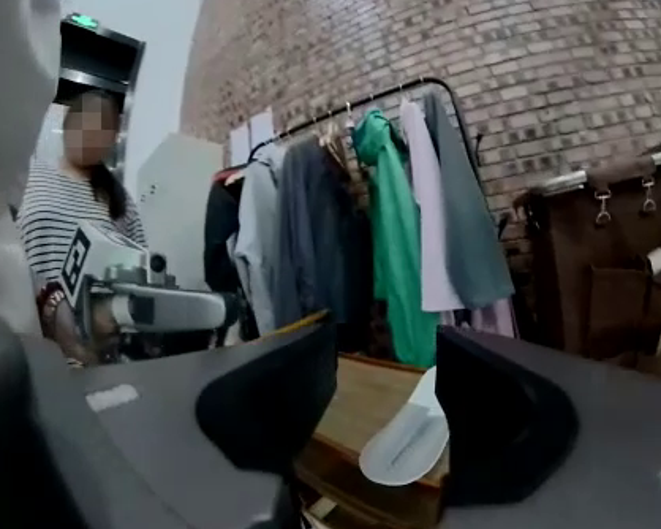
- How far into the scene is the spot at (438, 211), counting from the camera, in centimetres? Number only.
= 44.6
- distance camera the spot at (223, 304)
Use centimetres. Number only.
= 18.4
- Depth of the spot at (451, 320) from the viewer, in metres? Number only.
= 0.499
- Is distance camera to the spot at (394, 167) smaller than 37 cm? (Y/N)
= N
